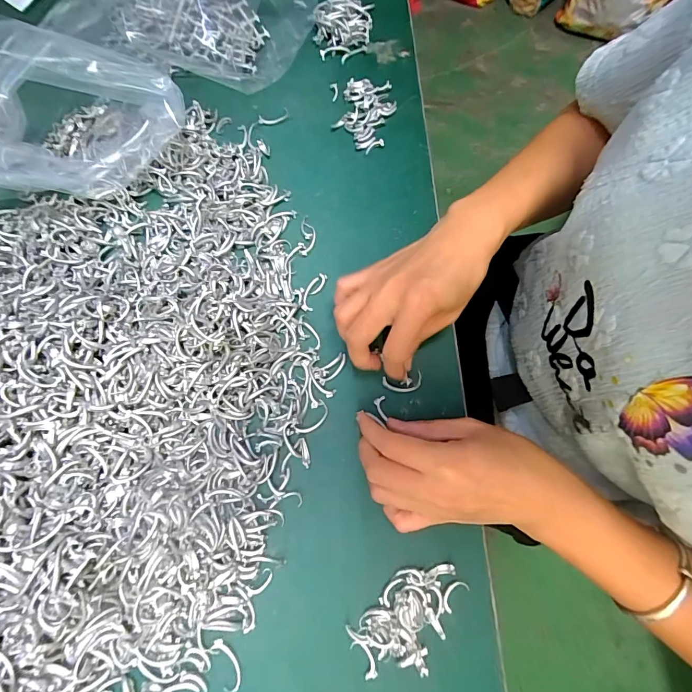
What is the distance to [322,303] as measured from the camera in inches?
13.04

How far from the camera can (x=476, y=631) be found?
270 millimetres

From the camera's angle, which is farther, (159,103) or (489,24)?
(489,24)

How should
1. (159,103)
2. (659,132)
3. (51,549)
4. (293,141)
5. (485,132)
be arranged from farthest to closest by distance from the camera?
1. (485,132)
2. (293,141)
3. (159,103)
4. (51,549)
5. (659,132)

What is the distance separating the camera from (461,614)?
272mm

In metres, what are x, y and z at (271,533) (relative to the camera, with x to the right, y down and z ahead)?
(-0.054, 0.132, 0.286)

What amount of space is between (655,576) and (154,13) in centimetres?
62.9

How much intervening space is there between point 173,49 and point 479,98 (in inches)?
48.78

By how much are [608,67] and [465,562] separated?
371 mm

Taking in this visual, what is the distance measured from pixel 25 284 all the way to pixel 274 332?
20.8 cm

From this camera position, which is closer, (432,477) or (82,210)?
(432,477)

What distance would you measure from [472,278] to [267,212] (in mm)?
191

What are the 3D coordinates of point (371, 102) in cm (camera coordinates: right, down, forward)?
(2.5, -24.3, 37.8)

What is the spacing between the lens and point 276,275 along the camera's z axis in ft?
1.09

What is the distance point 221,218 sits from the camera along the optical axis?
0.34 metres

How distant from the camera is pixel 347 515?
0.960ft

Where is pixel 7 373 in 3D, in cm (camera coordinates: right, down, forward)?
(-23.4, 1.8, 26.9)

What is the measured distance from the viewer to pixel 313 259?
0.34 meters

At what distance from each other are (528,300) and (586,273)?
8.9 cm

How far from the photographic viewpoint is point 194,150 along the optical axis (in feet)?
1.17

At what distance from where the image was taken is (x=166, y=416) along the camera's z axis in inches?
11.48

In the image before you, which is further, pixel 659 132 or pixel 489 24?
pixel 489 24

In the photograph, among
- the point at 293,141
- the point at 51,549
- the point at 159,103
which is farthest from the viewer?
the point at 293,141
